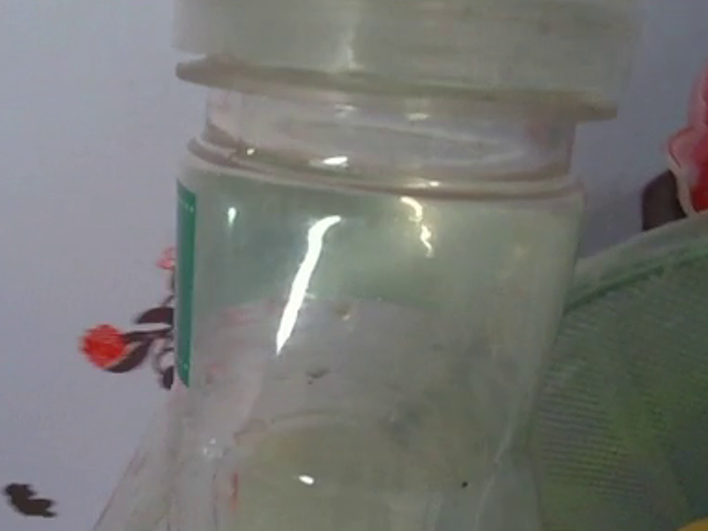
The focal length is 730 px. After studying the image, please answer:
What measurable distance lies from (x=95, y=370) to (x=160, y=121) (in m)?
0.16

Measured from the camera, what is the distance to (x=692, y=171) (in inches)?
12.11

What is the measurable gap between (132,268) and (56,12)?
120 millimetres

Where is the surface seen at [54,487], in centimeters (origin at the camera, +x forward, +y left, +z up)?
(44.9, 19.6, -14.6)

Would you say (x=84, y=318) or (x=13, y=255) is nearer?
(x=13, y=255)

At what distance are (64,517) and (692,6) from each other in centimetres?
45.6

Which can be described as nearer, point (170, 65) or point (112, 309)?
point (170, 65)

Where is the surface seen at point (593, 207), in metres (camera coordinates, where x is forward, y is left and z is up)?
(0.319, -0.100, 0.024)

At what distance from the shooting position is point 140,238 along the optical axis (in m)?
0.33

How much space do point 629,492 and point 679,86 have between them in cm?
15.0

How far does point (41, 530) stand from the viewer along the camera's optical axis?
0.48 metres

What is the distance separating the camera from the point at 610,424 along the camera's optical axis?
23.7 centimetres

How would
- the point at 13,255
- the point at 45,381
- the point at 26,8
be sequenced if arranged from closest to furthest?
the point at 26,8 < the point at 13,255 < the point at 45,381

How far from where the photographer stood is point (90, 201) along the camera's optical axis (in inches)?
12.31

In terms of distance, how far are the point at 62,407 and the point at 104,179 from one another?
0.16 meters

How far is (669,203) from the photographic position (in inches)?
12.44

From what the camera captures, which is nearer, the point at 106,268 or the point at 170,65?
the point at 170,65

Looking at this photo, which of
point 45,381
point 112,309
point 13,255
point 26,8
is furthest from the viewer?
point 45,381

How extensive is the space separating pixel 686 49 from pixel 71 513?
44.0cm

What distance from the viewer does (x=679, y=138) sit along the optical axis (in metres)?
0.30

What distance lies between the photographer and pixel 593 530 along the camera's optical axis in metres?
0.25

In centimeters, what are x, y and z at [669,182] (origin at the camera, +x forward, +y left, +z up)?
(31.0, -12.7, 3.3)

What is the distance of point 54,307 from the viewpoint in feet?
1.15
